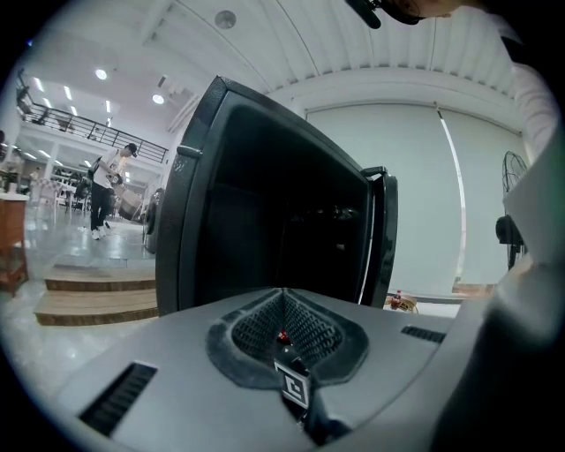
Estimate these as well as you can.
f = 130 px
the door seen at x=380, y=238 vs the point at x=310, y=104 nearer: door seen at x=380, y=238
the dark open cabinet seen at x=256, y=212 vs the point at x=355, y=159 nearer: dark open cabinet seen at x=256, y=212
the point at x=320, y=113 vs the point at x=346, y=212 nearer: point at x=346, y=212
